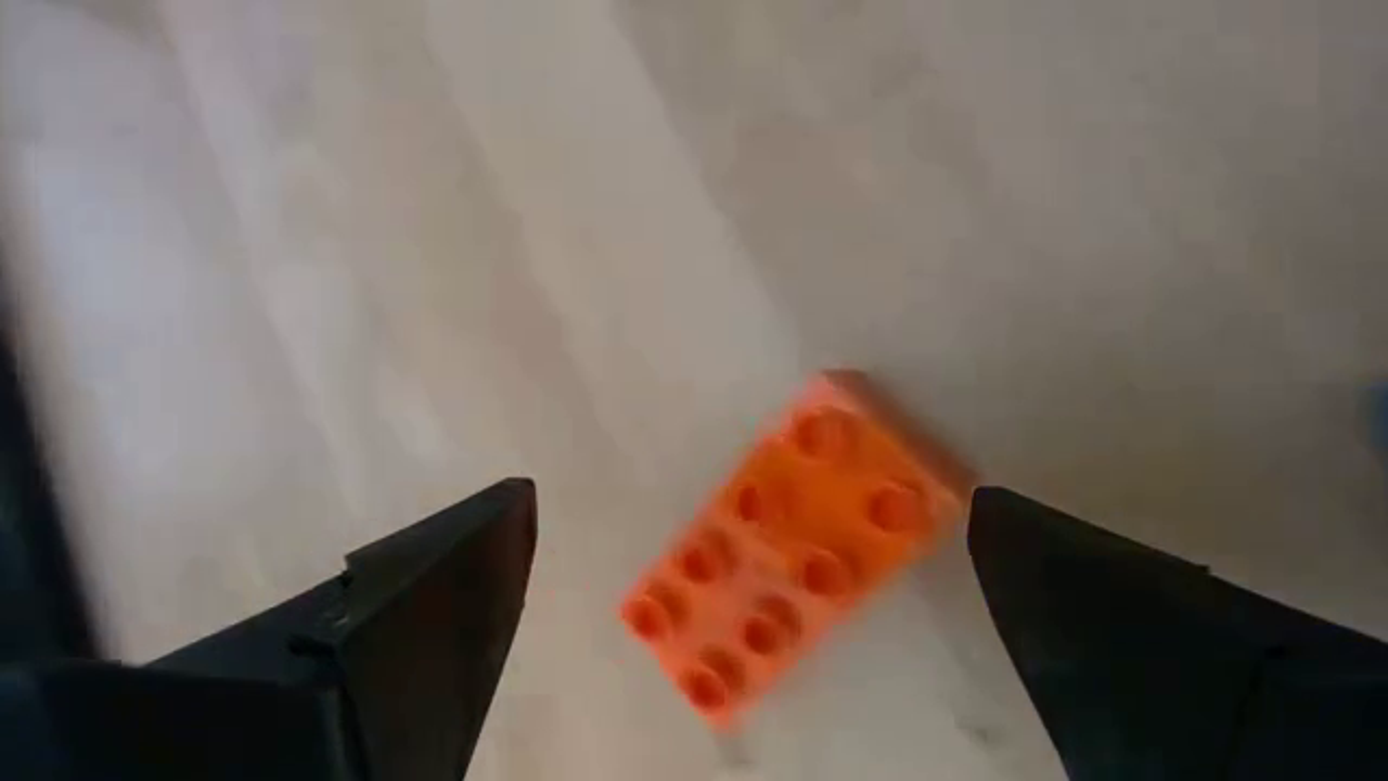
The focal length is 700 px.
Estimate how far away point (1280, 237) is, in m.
0.103
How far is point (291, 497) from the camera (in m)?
0.214
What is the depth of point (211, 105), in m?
0.226
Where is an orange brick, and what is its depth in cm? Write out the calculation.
Location: (797, 539)
Endpoints: (715, 493), (844, 617)
Apparent span = √((844 − 715)² + (617 − 493)²) = 179 px
Actual span ≈ 3.2 cm
Distance from the camera = focal length × actual span ÷ apparent span = 700 × 3.2 ÷ 179 = 12.5 cm
